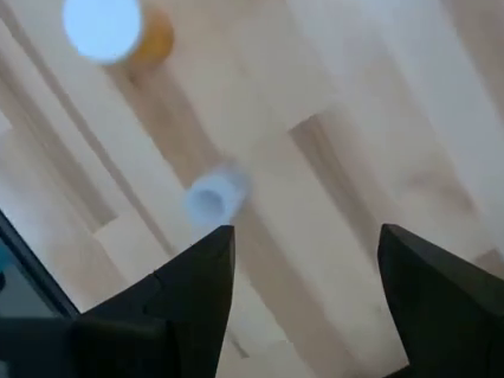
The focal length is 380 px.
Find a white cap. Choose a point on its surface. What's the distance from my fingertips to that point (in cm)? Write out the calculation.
Where the fingertips would meet: pixel (309, 243), depth ≈ 10.9 cm
White cap: pixel (103, 15), depth ≈ 20.7 cm
Forward = object depth - fingertip depth = 20.7 - 10.9 = 9.8 cm
Right of the fingertips ≈ -10.2 cm
Down from the fingertips ≈ -10.6 cm
Total distance = √(forward² + right² + down²) = √(9.8² + (-10.2)² + (-10.6)²) = 17.7 cm
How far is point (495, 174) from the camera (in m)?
0.277
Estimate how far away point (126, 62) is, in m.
0.277
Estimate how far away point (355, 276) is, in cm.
30.3
